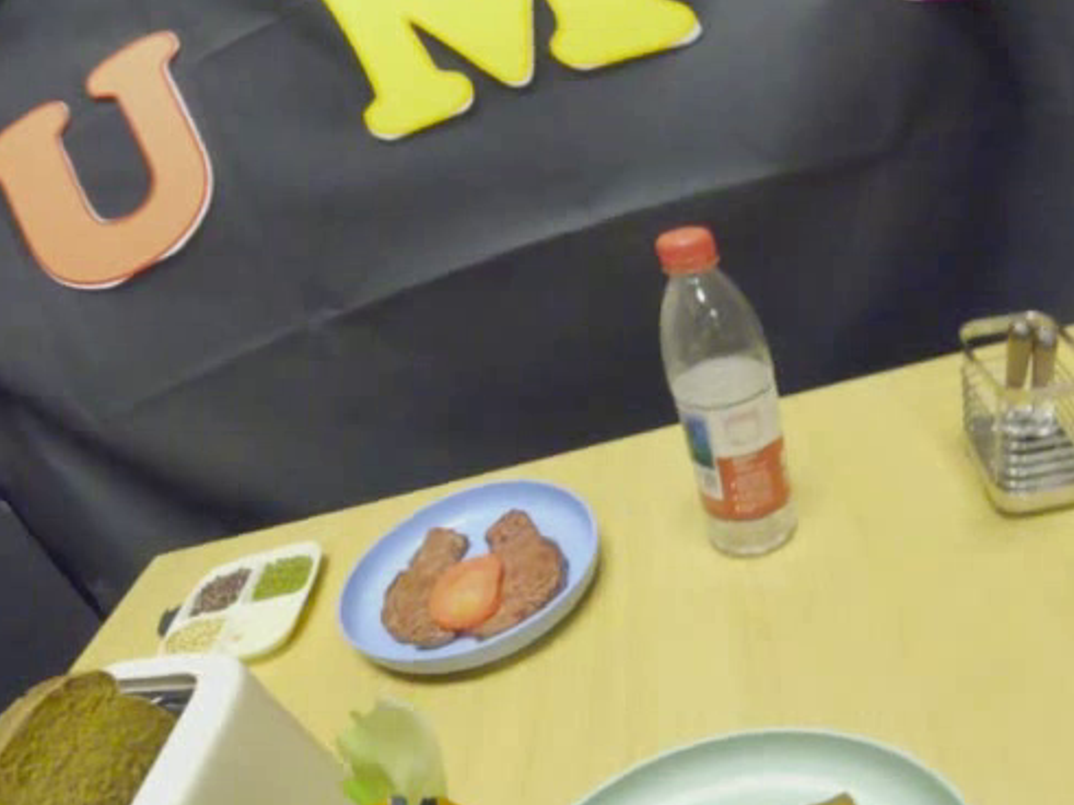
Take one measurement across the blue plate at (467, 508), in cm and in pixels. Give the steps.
Real size ≈ 21.4 cm
Opposite edges: (348, 640), (594, 517)
Size in pixels = √((594 - 348)² + (640 - 517)²) = 275 px
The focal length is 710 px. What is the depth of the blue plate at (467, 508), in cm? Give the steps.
Depth = focal length × real size / size in pixels = 710 × 21.4 / 275 = 55.3 cm
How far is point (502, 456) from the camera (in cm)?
81.3
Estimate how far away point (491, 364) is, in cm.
75.4
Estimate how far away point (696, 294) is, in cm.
36.2
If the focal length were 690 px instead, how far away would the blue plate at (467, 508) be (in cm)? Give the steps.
Depth = focal length × real size / size in pixels = 690 × 21.4 / 275 = 53.7 cm
